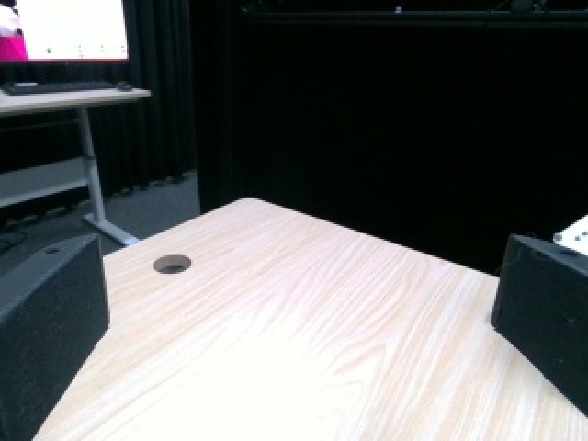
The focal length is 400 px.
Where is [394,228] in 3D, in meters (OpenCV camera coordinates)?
(0.366, 0.030, 1.507)

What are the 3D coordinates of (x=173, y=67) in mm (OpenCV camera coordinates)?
(-785, -999, 2537)

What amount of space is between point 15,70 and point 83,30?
42.2cm

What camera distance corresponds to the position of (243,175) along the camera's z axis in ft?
5.96

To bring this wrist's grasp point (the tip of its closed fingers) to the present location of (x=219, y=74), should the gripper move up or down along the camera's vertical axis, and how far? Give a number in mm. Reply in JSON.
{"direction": "up", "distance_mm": 608}

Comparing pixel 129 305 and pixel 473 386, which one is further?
pixel 129 305

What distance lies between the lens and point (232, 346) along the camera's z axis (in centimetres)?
38.8

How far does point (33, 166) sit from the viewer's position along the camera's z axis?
1967 mm

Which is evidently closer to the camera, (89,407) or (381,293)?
(89,407)

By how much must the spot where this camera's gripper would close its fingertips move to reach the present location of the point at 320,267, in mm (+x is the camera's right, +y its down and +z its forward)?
(33, 54, 416)

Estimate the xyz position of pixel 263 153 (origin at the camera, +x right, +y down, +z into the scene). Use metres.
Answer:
(-0.146, -0.316, 1.876)

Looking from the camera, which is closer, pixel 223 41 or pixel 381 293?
pixel 381 293

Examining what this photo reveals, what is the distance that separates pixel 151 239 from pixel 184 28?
2368 mm

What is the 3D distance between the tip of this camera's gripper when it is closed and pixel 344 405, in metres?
0.27

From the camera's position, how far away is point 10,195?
174.5 cm

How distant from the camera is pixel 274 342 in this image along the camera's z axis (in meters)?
0.40

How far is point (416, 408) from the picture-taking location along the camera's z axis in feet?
1.11

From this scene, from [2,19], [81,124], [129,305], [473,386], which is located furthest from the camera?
[81,124]

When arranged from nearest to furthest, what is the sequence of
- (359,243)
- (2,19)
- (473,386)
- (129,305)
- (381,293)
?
(473,386), (129,305), (381,293), (359,243), (2,19)

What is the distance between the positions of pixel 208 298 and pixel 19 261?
69.55 inches

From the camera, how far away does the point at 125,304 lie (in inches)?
17.12

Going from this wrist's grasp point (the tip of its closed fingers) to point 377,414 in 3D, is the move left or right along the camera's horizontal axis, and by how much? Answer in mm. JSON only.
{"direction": "right", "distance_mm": 66}

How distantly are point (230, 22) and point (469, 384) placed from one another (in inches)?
59.96

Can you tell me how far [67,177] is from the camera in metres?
1.94

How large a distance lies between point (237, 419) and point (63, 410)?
14.1cm

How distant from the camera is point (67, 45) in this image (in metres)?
1.72

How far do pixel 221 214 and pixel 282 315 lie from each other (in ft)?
0.91
